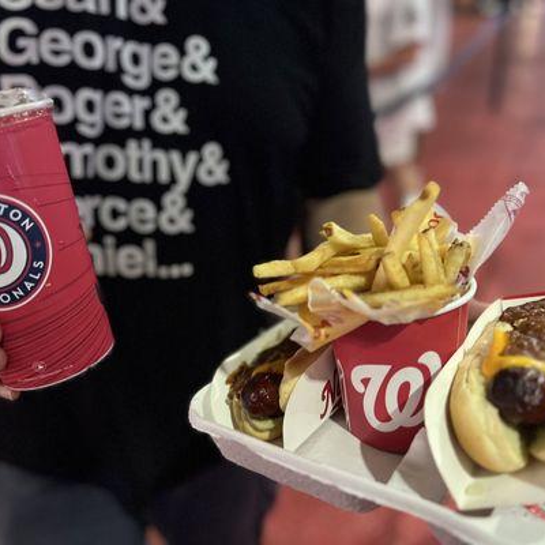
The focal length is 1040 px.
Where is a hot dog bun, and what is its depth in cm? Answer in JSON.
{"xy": [504, 435], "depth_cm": 60.2}
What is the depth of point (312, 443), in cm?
67.5
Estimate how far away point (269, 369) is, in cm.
69.0
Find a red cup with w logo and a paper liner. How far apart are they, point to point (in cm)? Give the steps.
Red cup with w logo: at (395, 372), depth ≈ 65.1 cm
Paper liner: at (403, 312), depth ≈ 60.5 cm
Gap across the image ≈ 3.9 cm
Depth gap = 65.1 - 60.5 = 4.6 cm
Distance = √(gap across the image² + depth gap²) = √(3.9² + 4.6²) = 6.0 cm
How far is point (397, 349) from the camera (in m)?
0.644
